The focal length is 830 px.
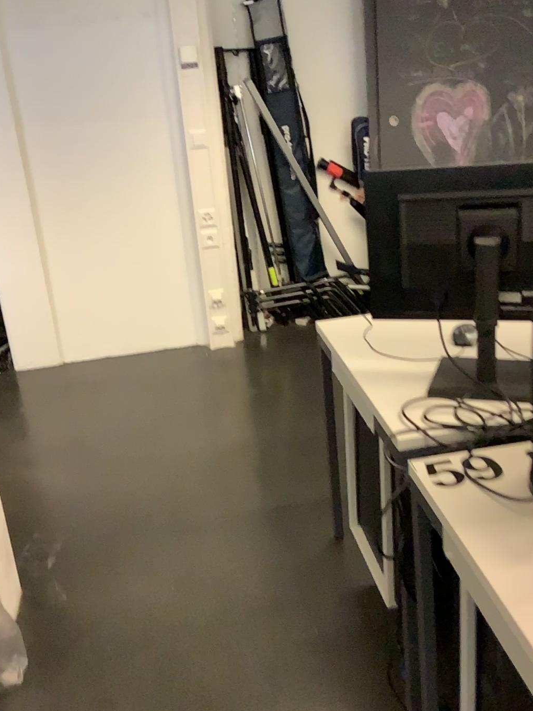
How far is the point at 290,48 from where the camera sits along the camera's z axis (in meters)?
4.35

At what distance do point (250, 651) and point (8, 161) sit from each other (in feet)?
9.04

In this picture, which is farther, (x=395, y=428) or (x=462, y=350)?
(x=462, y=350)

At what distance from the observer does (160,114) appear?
4.03 metres

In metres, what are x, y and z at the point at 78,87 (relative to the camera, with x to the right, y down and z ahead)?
(-0.90, -1.28, 3.95)

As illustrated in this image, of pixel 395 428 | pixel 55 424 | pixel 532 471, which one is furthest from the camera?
pixel 55 424

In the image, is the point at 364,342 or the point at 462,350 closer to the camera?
the point at 462,350

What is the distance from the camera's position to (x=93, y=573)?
2.61 meters

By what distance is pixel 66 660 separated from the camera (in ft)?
7.40

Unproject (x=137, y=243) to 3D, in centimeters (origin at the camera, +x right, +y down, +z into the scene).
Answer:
(-66, -57, 426)

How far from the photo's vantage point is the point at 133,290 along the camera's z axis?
4.35 metres

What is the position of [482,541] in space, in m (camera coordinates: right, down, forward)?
(0.35, 0.30, 1.35)

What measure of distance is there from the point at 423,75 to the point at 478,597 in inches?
136

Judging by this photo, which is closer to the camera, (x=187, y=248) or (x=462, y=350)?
(x=462, y=350)

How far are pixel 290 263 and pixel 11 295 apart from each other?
152cm

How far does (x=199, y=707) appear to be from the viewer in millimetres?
2058

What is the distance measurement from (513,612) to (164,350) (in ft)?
11.2

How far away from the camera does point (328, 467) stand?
265 cm

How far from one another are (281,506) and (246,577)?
409 mm

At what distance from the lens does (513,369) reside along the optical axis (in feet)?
6.80

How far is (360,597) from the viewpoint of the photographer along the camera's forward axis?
7.82 feet

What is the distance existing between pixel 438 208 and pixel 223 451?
1.73 meters

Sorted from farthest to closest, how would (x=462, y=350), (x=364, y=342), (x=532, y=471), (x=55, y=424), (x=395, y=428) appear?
(x=55, y=424) → (x=364, y=342) → (x=462, y=350) → (x=395, y=428) → (x=532, y=471)
